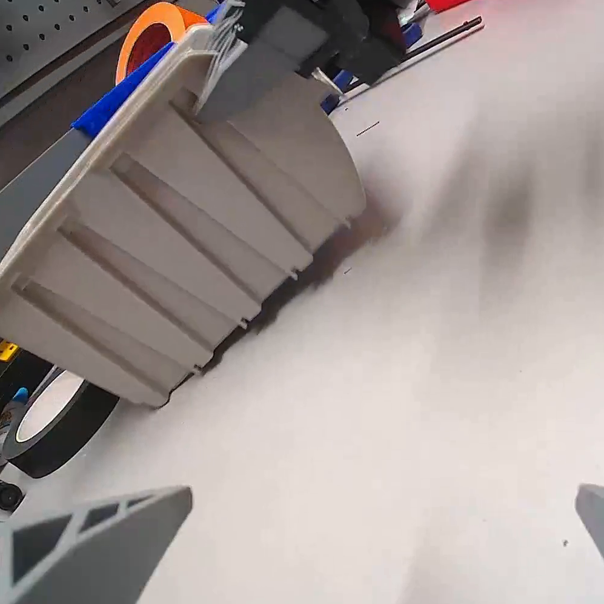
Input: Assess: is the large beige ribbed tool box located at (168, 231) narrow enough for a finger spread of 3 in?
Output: No
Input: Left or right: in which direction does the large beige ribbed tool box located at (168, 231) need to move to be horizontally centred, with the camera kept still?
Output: Right
